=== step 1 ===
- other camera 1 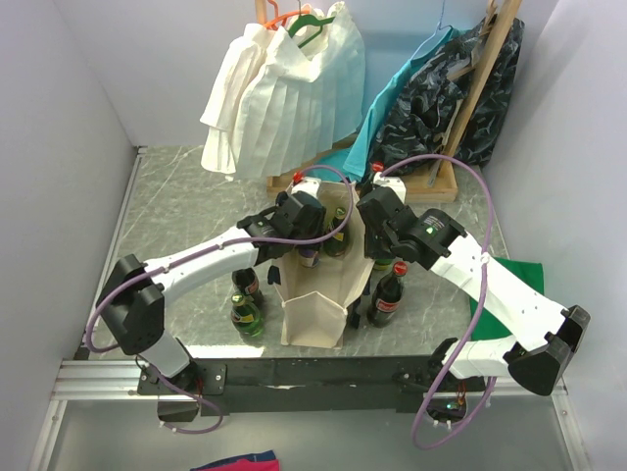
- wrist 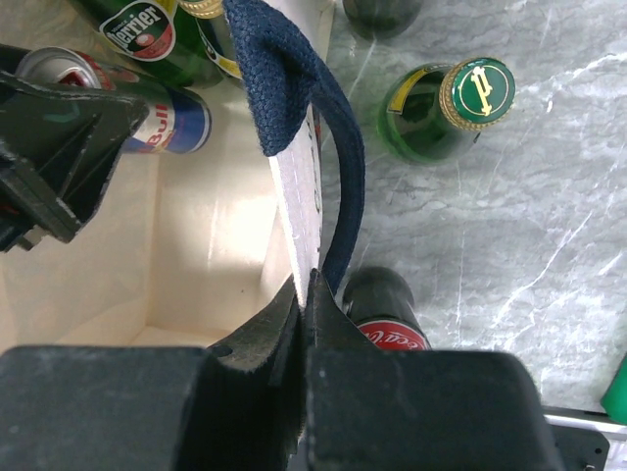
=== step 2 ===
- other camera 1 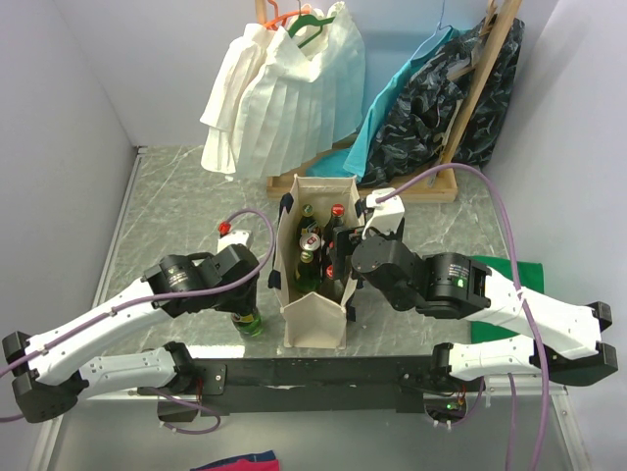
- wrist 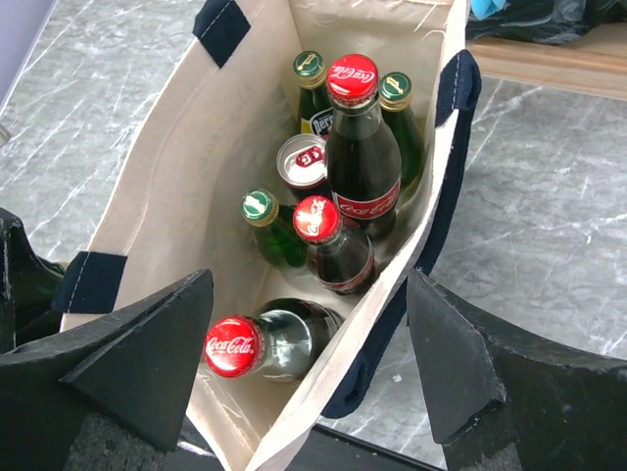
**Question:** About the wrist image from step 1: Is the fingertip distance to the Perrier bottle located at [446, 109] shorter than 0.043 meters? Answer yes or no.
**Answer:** no

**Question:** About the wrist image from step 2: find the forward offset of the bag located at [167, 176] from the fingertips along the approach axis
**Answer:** 0.127 meters

